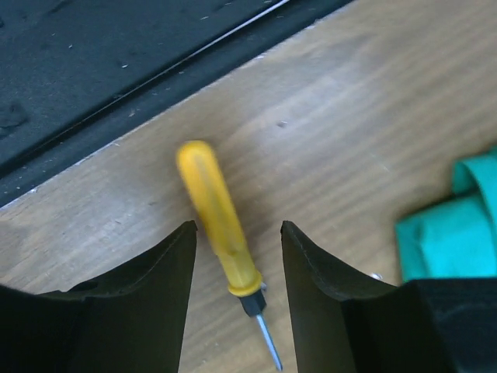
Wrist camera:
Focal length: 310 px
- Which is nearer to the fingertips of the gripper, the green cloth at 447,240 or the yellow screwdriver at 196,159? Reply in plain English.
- Among the green cloth at 447,240 and the yellow screwdriver at 196,159, the end effector's fingertips are closer to the yellow screwdriver.
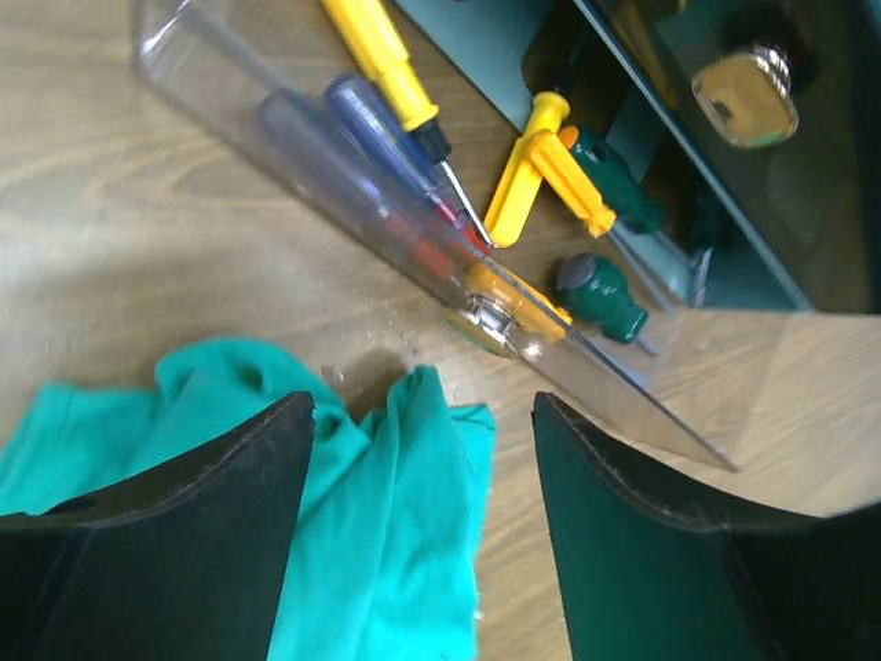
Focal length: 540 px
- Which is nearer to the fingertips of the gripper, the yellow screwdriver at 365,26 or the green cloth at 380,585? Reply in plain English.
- Among the yellow screwdriver at 365,26 and the green cloth at 380,585, the end effector's fingertips are closer to the green cloth.
